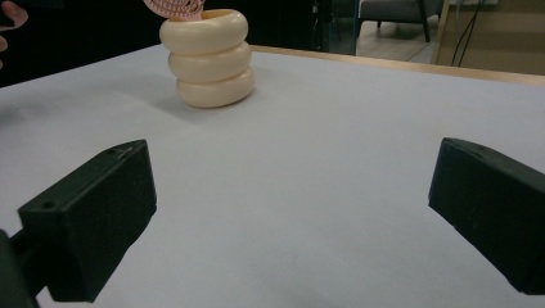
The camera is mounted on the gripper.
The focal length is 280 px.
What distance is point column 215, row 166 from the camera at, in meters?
approx. 0.245 meters
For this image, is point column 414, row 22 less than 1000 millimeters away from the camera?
no
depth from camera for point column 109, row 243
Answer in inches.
approx. 2.7 inches
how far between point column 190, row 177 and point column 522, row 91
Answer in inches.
approx. 14.1 inches
